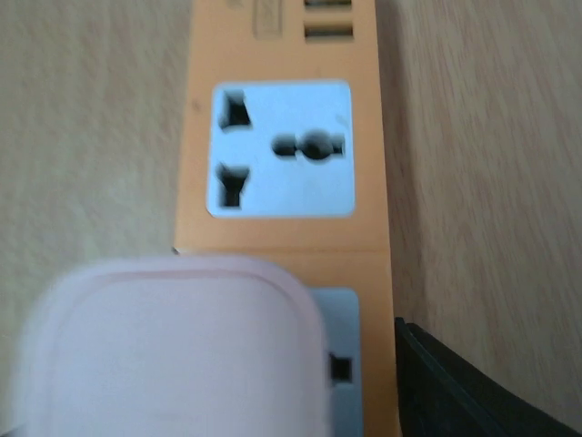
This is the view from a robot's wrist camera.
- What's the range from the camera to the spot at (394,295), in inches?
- About 4.2 in
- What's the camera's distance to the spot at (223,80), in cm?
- About 8.9 cm
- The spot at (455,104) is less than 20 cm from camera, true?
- Yes
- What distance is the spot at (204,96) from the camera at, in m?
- About 0.088 m
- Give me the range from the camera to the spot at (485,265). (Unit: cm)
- About 10.6 cm
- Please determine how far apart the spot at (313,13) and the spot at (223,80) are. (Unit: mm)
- About 30 mm
